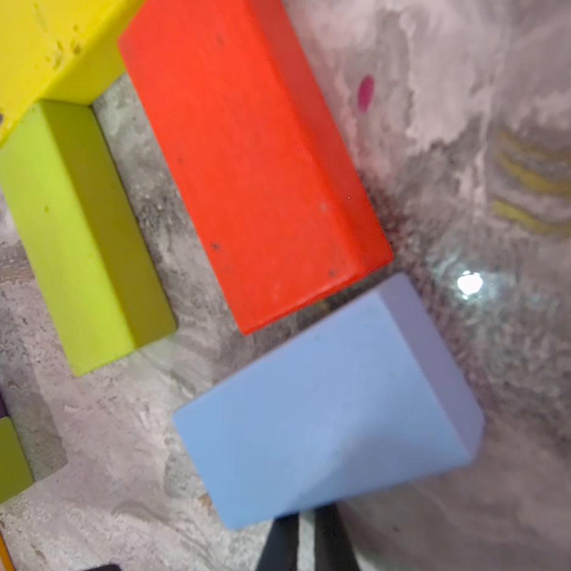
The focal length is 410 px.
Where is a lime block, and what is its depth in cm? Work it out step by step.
Location: (77, 230)
Edges: (31, 108), (127, 354)
Apparent size = sqrt((127 - 31)^2 + (354 - 108)^2) = 264 px
Actual size ≈ 6.0 cm
Distance = focal length * actual size / apparent size = 410 * 6.0 / 264 = 9.3 cm
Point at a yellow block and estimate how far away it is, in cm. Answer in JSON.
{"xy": [58, 21], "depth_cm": 8.8}
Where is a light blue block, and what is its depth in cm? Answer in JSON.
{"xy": [324, 403], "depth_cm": 7.2}
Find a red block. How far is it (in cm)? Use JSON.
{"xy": [250, 137], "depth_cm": 6.9}
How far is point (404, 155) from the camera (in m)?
0.071
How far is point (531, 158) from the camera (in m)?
0.062
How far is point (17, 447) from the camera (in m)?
0.174
